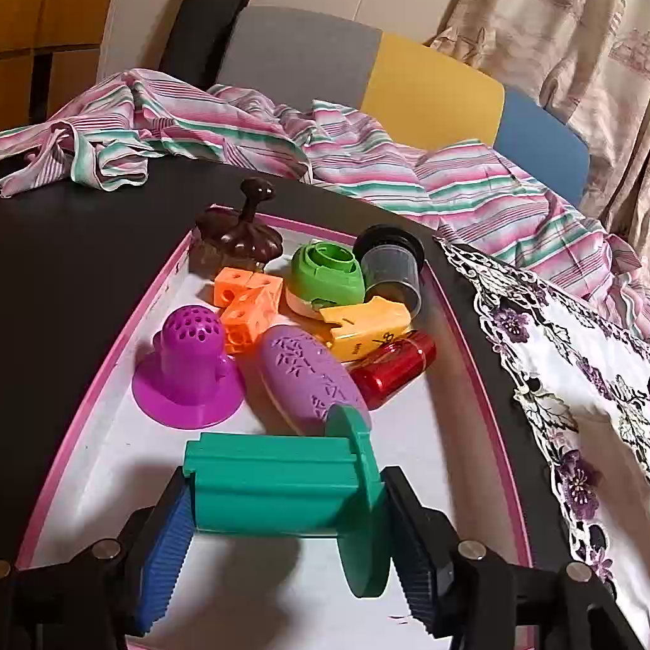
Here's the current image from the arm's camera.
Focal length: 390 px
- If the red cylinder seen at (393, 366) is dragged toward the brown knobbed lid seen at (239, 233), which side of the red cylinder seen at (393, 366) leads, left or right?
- left
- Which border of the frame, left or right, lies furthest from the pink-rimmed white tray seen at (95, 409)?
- right
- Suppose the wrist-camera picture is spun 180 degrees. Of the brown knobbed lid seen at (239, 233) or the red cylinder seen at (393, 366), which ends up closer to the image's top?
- the red cylinder
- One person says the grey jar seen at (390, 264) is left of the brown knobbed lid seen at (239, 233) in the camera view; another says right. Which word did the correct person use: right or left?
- right
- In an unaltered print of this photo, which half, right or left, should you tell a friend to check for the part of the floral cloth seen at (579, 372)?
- right
